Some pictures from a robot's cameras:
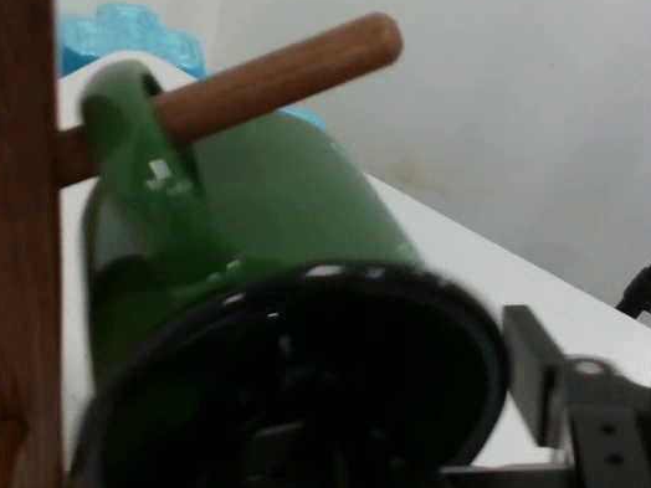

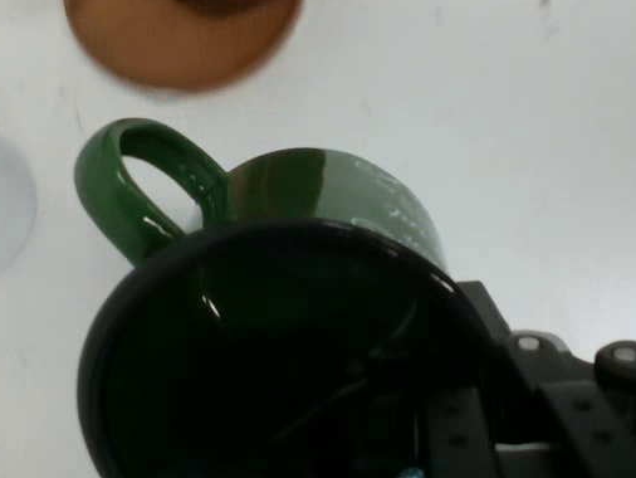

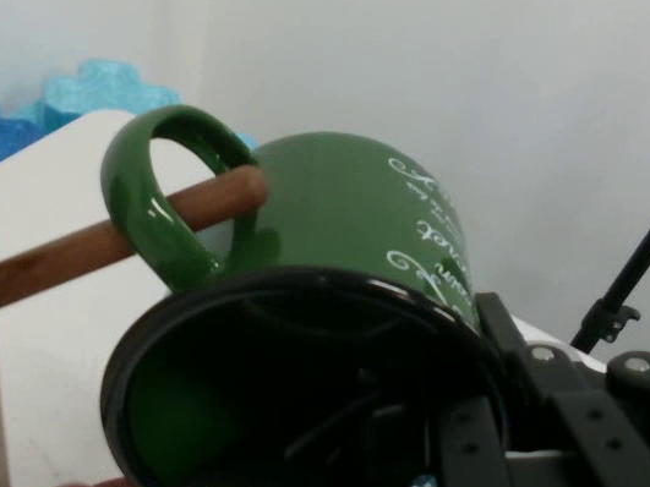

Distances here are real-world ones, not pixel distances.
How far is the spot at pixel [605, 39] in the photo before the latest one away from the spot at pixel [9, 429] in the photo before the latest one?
40.6 cm

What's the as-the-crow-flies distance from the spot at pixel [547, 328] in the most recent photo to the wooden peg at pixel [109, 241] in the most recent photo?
103.0 cm

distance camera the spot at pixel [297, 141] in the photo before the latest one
44.3 cm

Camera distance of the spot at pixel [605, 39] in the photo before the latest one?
42.8 cm

